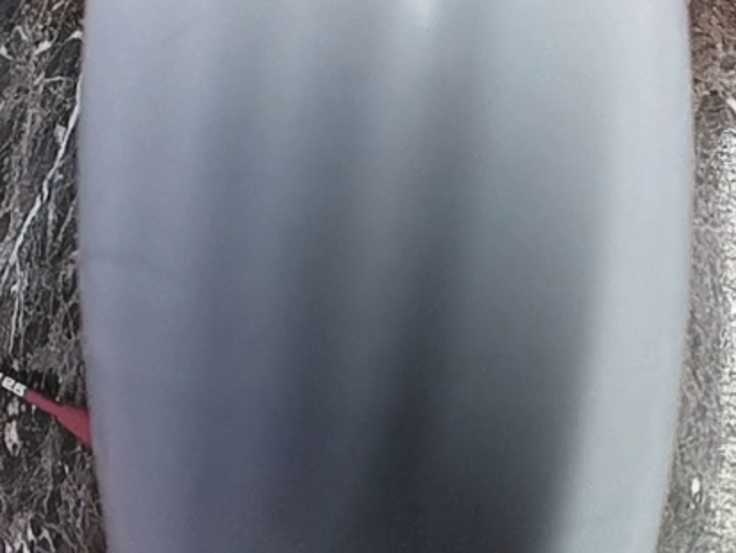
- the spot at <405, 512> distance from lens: 49 mm
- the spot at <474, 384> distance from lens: 48 mm
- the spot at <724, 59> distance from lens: 193 mm
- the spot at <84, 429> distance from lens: 221 mm
